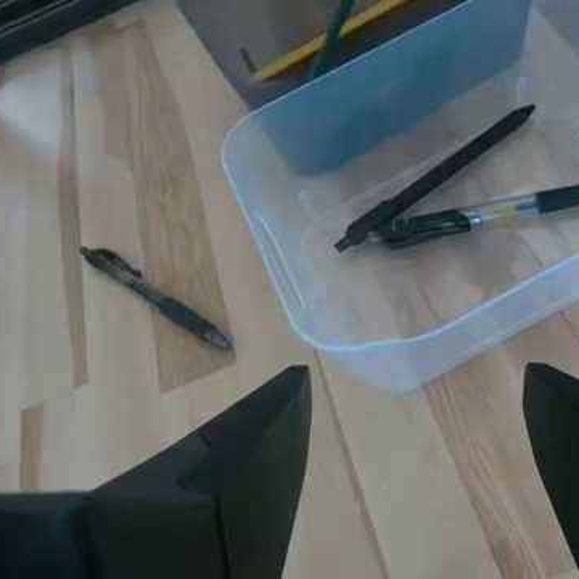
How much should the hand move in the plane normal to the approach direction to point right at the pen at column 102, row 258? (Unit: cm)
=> 18.0 to the left and 4.0 down
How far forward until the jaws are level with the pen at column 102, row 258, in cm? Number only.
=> 22.2
